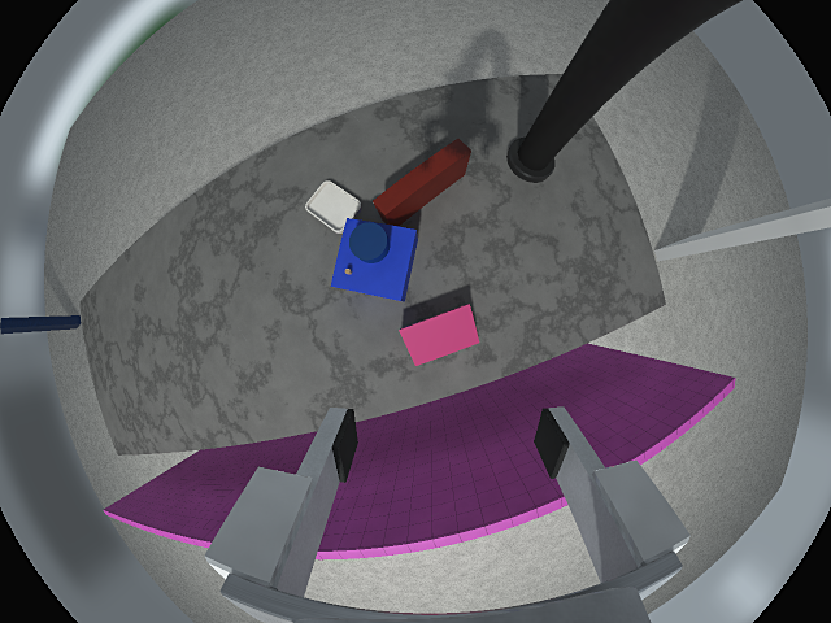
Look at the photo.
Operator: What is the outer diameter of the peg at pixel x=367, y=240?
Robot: approx. 2.0in
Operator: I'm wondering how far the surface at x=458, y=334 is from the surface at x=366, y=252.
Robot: approx. 7.4in
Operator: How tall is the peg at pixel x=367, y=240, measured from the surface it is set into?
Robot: approx. 1.2in
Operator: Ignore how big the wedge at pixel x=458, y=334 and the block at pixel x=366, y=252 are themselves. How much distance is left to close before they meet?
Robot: approx. 1.5in
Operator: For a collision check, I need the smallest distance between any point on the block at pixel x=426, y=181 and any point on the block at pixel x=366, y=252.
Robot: approx. 0.3in
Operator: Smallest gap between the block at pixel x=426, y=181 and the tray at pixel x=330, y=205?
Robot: approx. 1.6in
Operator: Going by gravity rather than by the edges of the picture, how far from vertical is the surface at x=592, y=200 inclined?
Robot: approx. 90°
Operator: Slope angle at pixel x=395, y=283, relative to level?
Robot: approx. 0°
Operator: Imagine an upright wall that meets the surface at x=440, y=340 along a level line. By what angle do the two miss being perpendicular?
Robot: approx. 32°
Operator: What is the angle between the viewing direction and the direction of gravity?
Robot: approx. 3°
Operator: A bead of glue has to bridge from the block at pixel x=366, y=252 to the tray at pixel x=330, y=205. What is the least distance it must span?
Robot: approx. 0.6in
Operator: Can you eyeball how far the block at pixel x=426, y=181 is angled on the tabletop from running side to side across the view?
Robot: approx. 40°
